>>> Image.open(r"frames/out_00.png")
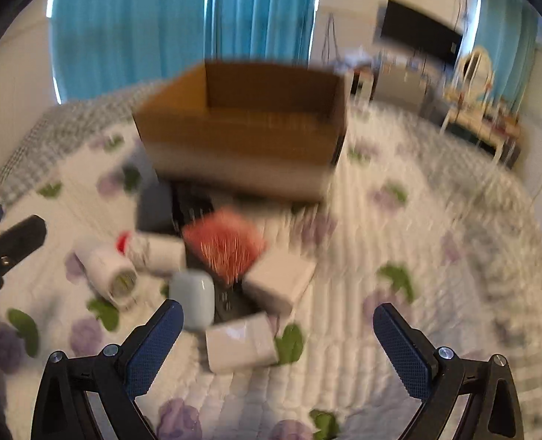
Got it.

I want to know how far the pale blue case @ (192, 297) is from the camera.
0.168 m
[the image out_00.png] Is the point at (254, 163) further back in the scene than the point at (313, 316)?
yes
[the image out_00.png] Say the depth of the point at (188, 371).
0.146 m
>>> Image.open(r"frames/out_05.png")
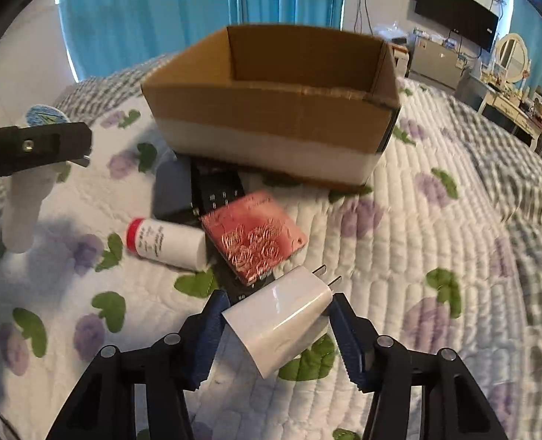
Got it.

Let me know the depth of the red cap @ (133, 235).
0.176 m
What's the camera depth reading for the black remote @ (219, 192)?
0.214 m
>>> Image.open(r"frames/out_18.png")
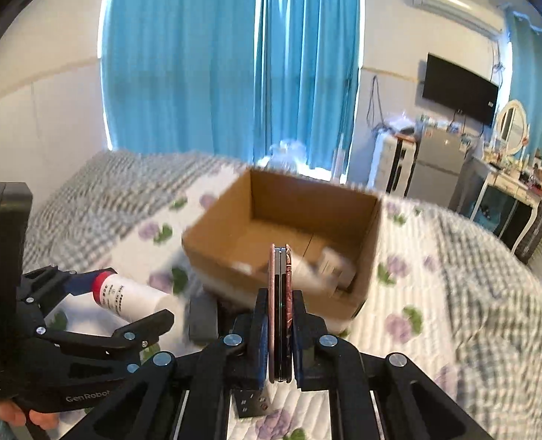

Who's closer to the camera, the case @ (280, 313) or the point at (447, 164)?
the case @ (280, 313)
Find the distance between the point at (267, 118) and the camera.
2.124 m
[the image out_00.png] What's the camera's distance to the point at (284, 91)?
0.320 m
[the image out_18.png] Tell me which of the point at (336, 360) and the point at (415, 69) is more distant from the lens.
the point at (415, 69)
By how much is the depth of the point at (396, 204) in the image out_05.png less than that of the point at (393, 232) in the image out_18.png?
0.207 m
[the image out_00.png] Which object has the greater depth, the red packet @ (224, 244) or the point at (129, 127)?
the point at (129, 127)
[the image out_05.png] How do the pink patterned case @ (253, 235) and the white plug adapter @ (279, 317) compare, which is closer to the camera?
the white plug adapter
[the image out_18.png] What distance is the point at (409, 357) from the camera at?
0.208 m
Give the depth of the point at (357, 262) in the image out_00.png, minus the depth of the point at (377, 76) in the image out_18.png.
-1.314 m
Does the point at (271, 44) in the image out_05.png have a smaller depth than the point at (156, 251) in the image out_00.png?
no
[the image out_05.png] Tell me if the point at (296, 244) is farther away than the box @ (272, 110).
yes
